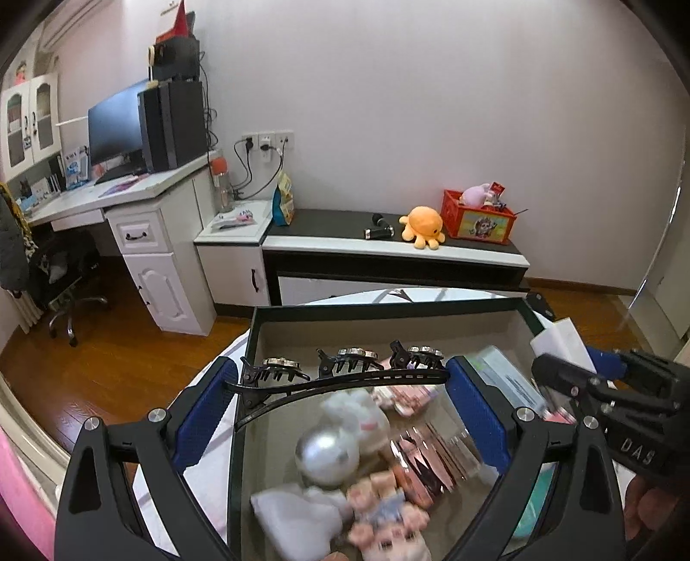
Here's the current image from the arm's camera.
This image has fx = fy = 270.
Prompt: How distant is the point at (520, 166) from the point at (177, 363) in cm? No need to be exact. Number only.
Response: 195

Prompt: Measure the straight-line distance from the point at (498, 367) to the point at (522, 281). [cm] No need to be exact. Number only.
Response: 115

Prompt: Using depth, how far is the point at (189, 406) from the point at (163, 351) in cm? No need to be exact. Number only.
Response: 127

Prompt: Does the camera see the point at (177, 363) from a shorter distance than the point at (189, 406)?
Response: No

